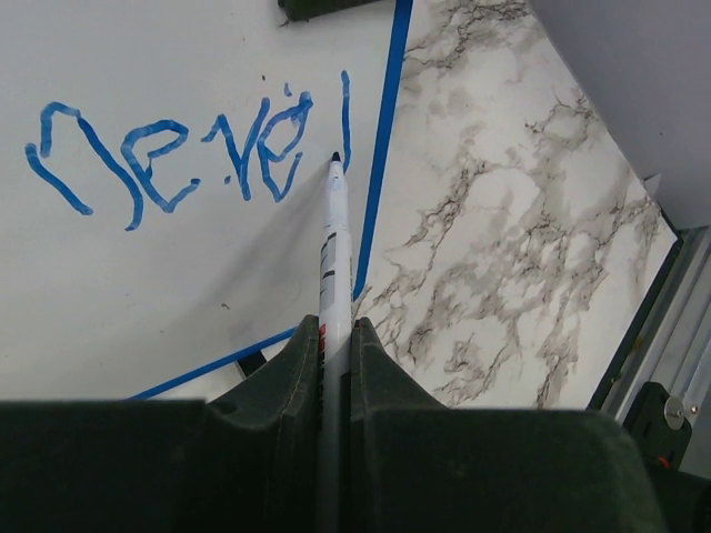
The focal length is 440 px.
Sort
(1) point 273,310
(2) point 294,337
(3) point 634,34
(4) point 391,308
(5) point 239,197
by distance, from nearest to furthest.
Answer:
(2) point 294,337 < (5) point 239,197 < (1) point 273,310 < (4) point 391,308 < (3) point 634,34

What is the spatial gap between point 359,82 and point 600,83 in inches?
16.12

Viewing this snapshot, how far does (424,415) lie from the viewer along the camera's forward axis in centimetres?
3.4

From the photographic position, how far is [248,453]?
0.146 ft

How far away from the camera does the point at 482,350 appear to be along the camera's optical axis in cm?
31.4

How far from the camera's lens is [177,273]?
0.15m

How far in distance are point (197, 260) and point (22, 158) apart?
0.200ft

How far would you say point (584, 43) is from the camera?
0.42 meters

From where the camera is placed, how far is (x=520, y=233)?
0.34 metres

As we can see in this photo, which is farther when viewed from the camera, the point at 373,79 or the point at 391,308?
the point at 391,308

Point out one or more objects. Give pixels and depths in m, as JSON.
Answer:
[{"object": "marker", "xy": [334, 239], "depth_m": 0.137}]

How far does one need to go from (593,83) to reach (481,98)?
180mm

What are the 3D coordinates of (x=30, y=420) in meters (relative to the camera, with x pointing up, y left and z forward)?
(-0.012, 0.026, 0.034)

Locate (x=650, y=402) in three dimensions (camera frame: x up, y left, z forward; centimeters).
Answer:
(-11.6, -25.9, 38.2)

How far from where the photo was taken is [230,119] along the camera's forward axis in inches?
4.82

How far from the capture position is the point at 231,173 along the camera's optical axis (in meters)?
0.14

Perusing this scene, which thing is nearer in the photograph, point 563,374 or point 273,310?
point 273,310

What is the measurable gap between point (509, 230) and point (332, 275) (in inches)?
9.70
